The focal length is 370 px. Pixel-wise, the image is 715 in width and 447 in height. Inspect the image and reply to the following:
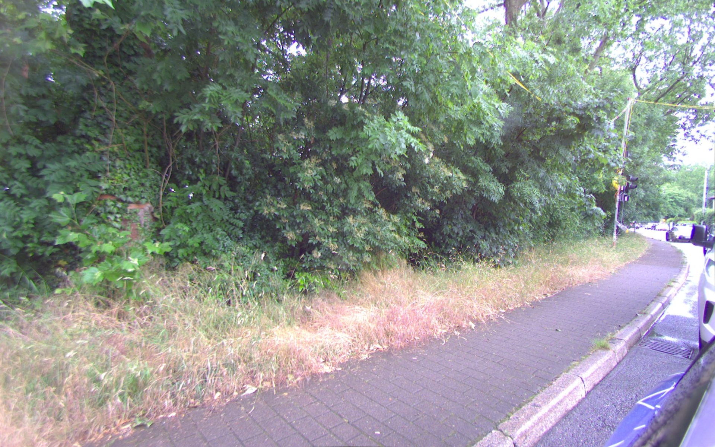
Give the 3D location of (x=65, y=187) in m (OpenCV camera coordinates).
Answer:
(-2.68, -0.28, 3.45)

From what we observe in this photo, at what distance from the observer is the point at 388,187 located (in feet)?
21.3

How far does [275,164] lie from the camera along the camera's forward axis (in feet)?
16.2

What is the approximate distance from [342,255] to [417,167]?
1995mm

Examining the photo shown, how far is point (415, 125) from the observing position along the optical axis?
11.3ft

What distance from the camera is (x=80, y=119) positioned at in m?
3.82

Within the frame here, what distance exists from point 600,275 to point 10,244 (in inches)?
419

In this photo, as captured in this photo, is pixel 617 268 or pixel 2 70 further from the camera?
pixel 617 268

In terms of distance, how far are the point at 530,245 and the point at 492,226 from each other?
3277 millimetres

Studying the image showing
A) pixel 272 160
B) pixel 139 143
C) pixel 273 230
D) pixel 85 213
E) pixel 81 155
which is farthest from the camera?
pixel 273 230

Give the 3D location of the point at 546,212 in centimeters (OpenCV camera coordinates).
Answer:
(612, -19, 1165)

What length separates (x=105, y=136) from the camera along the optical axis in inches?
150

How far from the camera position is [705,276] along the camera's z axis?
13.4ft

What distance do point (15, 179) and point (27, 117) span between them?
21.9 inches

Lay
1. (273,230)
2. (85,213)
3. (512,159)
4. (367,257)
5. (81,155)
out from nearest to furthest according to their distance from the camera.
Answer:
(81,155) < (85,213) < (273,230) < (367,257) < (512,159)

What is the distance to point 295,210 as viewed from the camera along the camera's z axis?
4.63 meters

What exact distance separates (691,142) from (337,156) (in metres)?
29.8

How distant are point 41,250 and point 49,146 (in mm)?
1065

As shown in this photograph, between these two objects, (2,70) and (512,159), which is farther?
(512,159)

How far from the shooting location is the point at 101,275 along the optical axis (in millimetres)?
3186

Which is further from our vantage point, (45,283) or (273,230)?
(273,230)

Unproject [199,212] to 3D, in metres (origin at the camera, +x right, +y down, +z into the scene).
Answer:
(-1.80, -0.08, 4.34)

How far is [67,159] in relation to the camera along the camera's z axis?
3.52 metres
